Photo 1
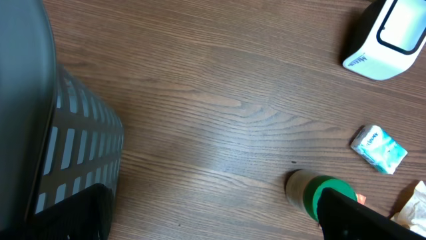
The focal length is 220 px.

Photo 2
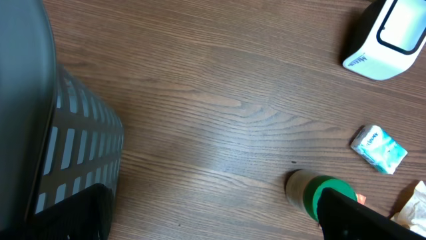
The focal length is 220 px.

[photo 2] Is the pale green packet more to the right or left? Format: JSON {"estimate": "right"}
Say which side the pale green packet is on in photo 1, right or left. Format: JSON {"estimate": "right"}
